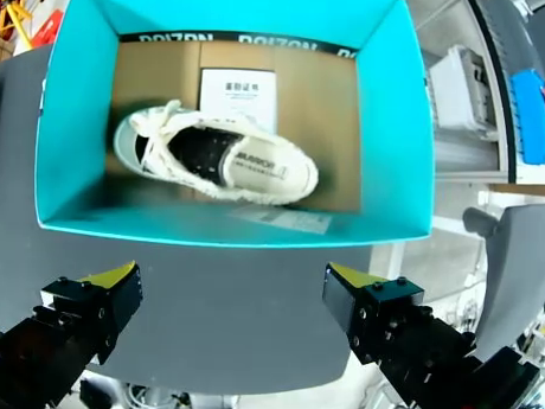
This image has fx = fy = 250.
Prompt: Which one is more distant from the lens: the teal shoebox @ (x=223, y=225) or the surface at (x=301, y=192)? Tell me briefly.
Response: the surface at (x=301, y=192)

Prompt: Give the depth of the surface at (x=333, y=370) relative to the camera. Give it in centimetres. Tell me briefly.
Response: About 41.4 cm from the camera.

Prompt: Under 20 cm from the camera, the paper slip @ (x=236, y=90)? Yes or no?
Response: No

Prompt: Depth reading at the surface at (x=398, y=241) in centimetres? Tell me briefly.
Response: Around 21.5 cm.

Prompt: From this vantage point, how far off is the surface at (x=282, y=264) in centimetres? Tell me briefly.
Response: The depth is 36.6 cm.

